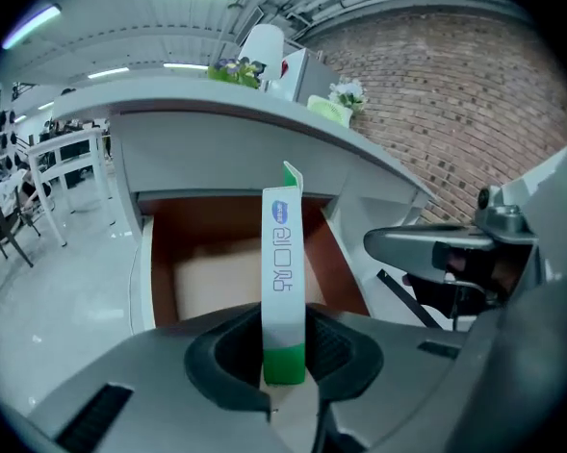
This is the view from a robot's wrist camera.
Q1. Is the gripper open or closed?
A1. The gripper is closed around a slim white and green object.

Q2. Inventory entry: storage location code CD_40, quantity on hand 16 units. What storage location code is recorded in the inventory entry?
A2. The recorded storage location code is CD_40.

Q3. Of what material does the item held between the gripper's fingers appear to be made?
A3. Thin cardboard or paperboard

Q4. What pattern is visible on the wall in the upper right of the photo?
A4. The wall displays a pattern of brickwork laid in rows.

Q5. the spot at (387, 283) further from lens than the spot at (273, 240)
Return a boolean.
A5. True

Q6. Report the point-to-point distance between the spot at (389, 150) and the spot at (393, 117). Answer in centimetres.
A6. 26.9 centimetres.

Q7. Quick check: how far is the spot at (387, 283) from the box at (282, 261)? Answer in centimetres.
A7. 127.3 centimetres.

